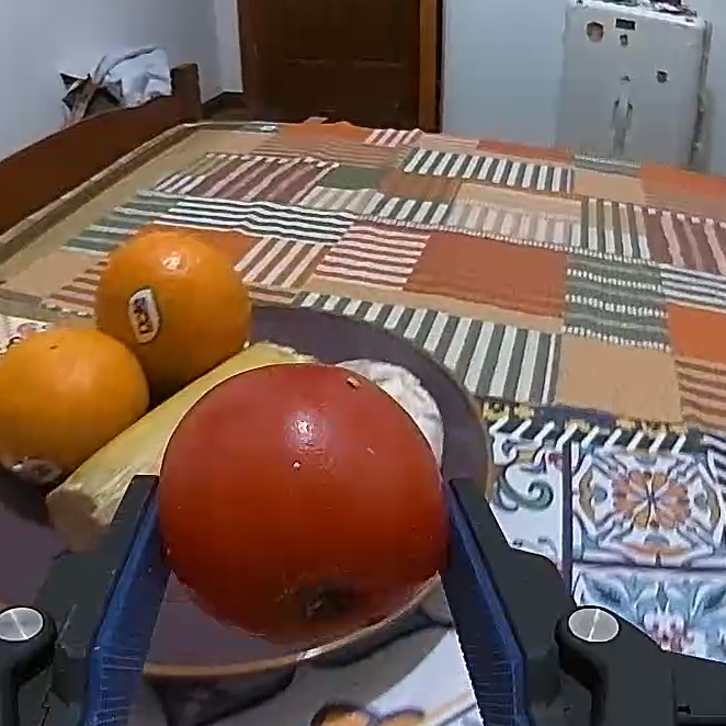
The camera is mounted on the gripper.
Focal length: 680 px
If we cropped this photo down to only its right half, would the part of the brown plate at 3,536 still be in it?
No.
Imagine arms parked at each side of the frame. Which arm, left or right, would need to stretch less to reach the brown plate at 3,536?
Left.
